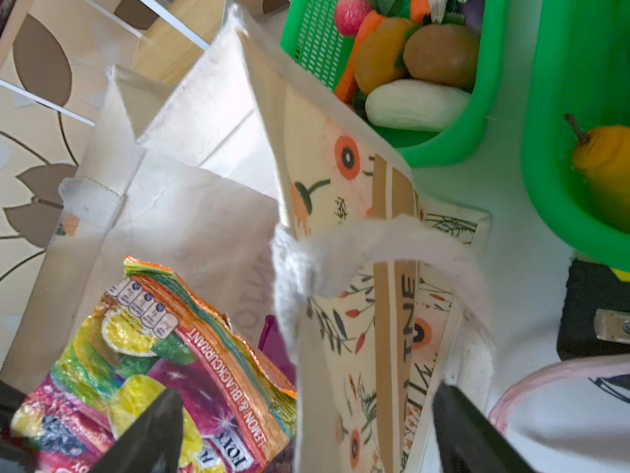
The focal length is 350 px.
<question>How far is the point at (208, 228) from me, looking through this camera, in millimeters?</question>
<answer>About 279 millimetres.</answer>
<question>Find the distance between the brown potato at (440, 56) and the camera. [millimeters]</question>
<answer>About 320 millimetres.</answer>
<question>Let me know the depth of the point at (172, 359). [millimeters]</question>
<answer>About 181 millimetres.</answer>
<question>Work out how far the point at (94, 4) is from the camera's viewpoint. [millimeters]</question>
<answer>About 624 millimetres.</answer>
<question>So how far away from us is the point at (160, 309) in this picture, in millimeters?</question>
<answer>About 184 millimetres.</answer>
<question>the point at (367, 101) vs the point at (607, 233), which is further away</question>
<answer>The point at (367, 101).</answer>
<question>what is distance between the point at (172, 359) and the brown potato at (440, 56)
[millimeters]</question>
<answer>About 321 millimetres.</answer>
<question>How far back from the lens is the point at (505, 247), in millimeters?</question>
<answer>About 306 millimetres.</answer>
